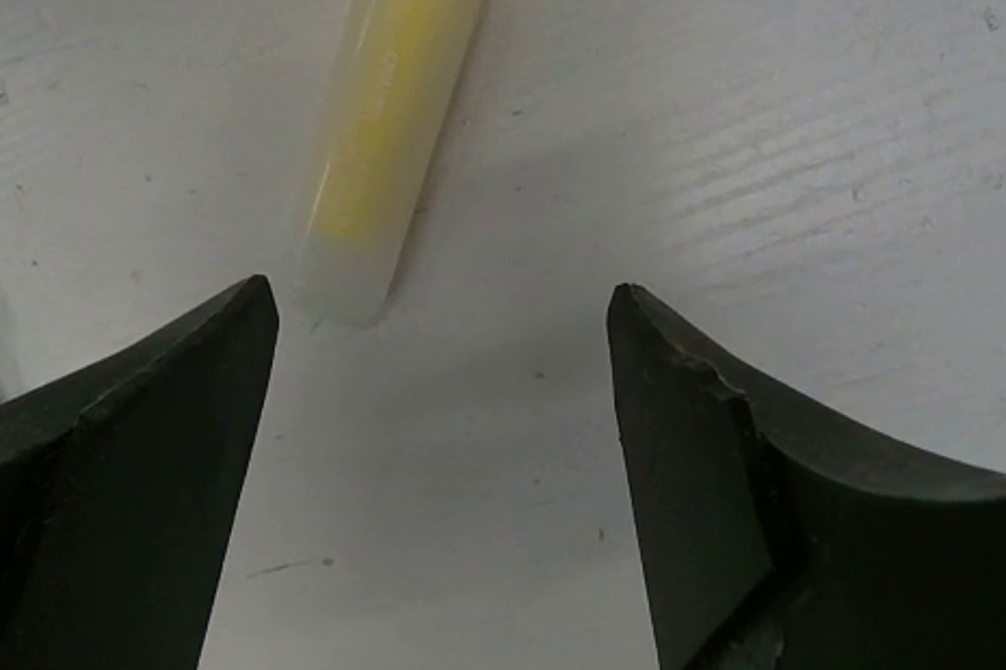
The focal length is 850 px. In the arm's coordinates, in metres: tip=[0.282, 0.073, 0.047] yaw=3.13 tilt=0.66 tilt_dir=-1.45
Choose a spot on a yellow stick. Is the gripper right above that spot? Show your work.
Yellow stick: at (394, 102)
Where the gripper would land: (463, 253)
Error right in the image ≈ -0.011 m
Error up in the image ≈ 0.033 m
Image right, in the arm's axes = (cos(yaw), sin(yaw)) = (cos(3.13), sin(3.13)) = (-1.000, 0.012)
Image up, in the arm's axes = (-sin(yaw), cos(yaw)) = (-0.012, -1.000)
Move = error right * image right + error up * image up = -0.011 * (-1.000, 0.012) + 0.033 * (-0.012, -1.000) = (0.011, -0.033) m
New position = tip + move = (0.282, 0.073) + (0.011, -0.033) = (0.293, 0.040) m
Distance to move = sqrt(0.011^2 + (-0.033)^2) = 0.035 m
Lined up (within 0.02 m)? 0.035 >= 0.02, so no
